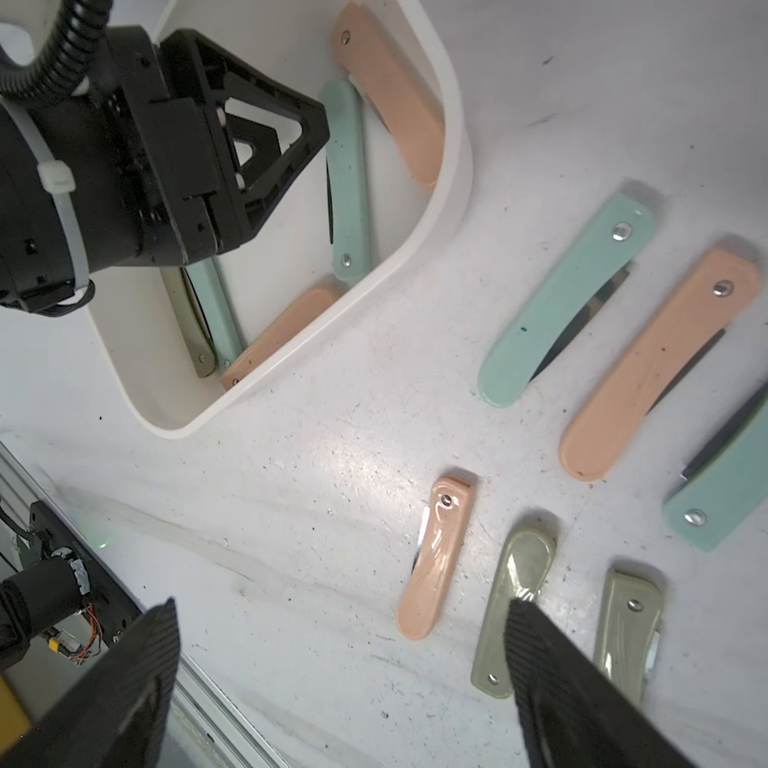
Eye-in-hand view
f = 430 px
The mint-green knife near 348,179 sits 23.6cm from the camera.
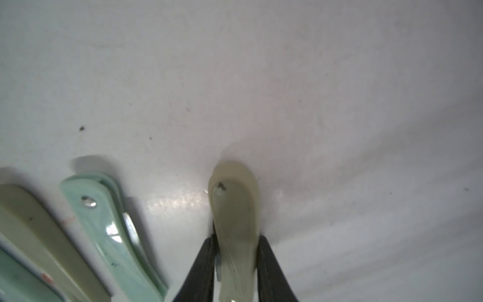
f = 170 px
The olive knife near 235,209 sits 7.6cm from the camera.
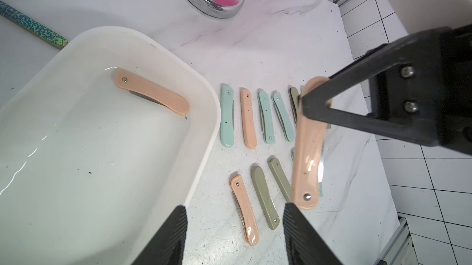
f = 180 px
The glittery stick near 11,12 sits 19.1cm from the camera.
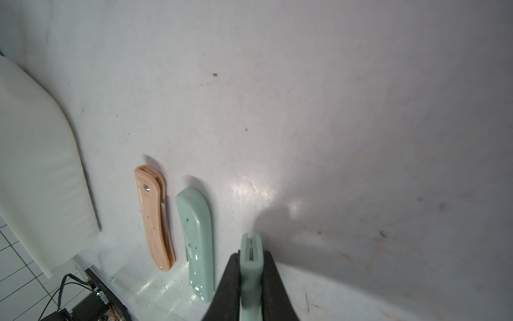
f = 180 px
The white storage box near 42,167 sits 16.2cm from the camera.
